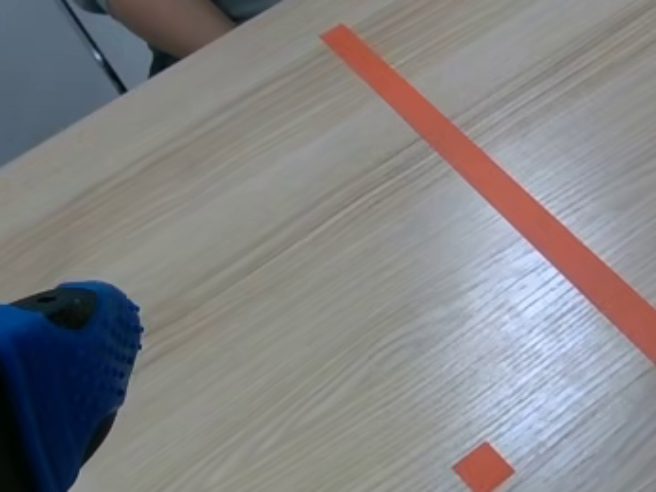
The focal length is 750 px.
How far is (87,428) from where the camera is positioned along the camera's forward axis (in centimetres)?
9.7

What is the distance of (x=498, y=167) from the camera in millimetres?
407

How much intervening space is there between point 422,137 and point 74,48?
69.5 cm

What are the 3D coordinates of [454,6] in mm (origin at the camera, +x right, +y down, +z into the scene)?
(83, -157, 491)

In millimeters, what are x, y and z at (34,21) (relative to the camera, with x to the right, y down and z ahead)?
(-358, -274, 944)

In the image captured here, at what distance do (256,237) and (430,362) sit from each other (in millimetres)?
133

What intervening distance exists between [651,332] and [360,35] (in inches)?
11.05

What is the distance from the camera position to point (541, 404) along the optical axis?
324mm

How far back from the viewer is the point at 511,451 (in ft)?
1.038

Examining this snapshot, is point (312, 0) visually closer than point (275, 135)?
No

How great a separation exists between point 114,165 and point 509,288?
0.919 feet

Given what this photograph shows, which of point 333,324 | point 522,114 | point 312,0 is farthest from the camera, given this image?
point 312,0

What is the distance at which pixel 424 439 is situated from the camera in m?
0.332

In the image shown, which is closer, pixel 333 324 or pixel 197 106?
pixel 333 324

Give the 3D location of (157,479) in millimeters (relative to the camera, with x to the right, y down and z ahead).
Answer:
(-83, 114, 362)

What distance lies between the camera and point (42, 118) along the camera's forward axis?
3.332 feet

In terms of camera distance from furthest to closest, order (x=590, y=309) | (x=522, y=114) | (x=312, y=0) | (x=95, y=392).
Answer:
(x=312, y=0), (x=522, y=114), (x=590, y=309), (x=95, y=392)

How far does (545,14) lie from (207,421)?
317 mm

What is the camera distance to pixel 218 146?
1.583 feet

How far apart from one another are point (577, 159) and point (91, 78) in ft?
2.598

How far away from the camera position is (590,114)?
0.407 metres

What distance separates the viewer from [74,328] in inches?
3.71

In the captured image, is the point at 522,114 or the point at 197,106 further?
the point at 197,106
